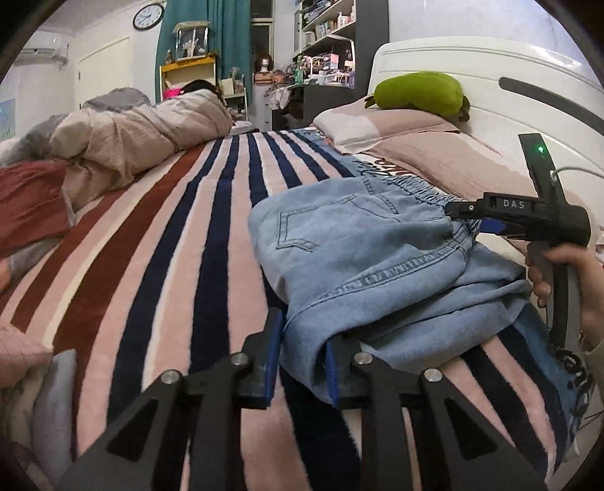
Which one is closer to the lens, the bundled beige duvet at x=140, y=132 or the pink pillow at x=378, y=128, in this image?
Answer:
The bundled beige duvet
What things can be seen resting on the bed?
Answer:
A denim garment, pillows, a green plush and bunched-up bedding.
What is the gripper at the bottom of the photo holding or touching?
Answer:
Its jaws are at the edge of the light blue denim garment.
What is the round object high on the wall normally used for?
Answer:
It is a clock, used for telling the time.
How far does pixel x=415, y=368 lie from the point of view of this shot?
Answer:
Roughly 121 millimeters
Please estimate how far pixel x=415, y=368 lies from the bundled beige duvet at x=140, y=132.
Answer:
Roughly 768 millimeters
